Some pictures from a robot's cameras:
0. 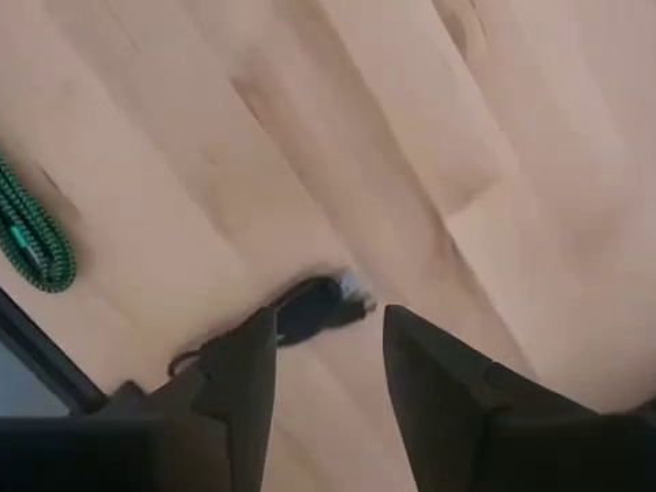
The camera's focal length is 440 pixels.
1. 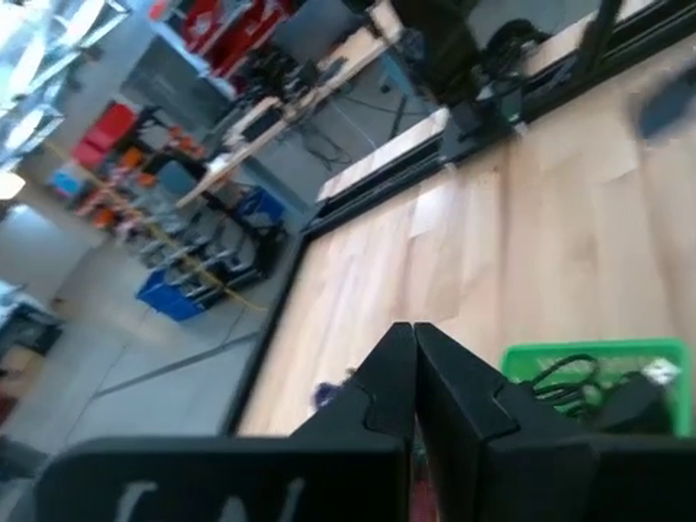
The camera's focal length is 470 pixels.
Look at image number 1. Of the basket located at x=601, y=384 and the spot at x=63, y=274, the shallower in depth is the basket located at x=601, y=384.
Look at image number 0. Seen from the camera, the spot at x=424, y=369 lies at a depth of 3 inches.
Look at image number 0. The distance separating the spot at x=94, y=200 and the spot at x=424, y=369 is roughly 7 inches.
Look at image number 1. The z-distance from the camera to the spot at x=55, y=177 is 125 inches.
